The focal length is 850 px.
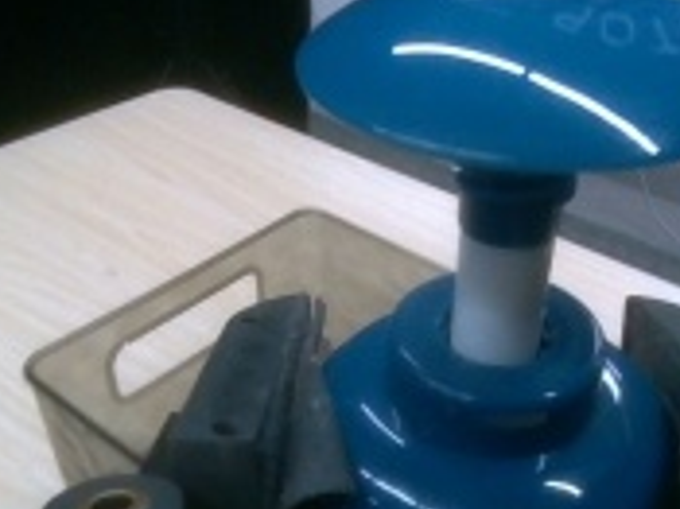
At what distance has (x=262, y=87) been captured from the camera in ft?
5.08

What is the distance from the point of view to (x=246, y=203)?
0.56 m

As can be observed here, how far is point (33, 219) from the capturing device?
1.773 ft

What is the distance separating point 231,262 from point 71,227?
199 millimetres

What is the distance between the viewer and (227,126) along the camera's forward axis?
65.0 centimetres

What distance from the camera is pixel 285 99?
155.6 cm

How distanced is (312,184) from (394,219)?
0.227ft

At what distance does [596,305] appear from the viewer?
1.536 ft

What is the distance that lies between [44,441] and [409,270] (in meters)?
0.18

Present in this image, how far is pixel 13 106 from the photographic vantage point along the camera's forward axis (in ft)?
4.09

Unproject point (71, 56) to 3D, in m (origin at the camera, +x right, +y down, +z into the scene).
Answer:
(-0.399, -0.296, 1.308)

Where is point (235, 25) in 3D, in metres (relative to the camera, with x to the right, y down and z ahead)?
(-0.177, -0.393, 1.488)

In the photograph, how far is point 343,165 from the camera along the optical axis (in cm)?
60.1

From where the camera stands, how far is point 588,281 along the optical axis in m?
0.48

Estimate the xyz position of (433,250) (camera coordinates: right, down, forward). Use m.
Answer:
(0.057, -0.002, 0.511)
